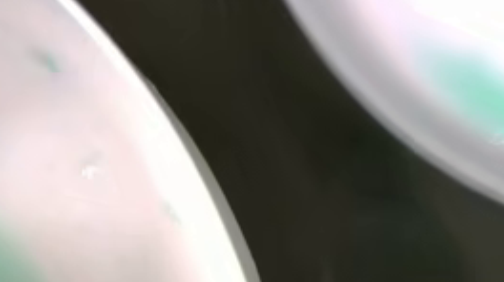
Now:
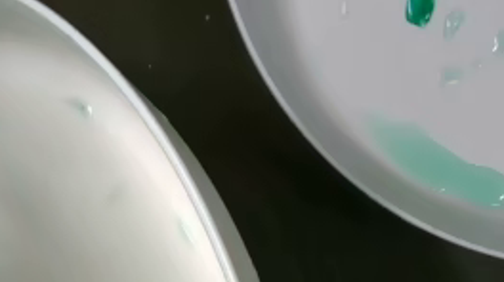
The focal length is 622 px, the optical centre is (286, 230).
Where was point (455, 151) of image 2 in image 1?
out of view
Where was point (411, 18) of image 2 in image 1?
out of view
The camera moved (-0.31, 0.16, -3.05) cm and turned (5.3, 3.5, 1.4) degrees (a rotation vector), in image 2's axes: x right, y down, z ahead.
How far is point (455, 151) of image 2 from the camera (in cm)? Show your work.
Match in image 1: out of view, so can't triangulate
Estimated depth ≈ 16.5 cm
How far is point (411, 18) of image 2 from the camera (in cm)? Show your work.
Match in image 1: out of view, so can't triangulate
Estimated depth ≈ 16.2 cm
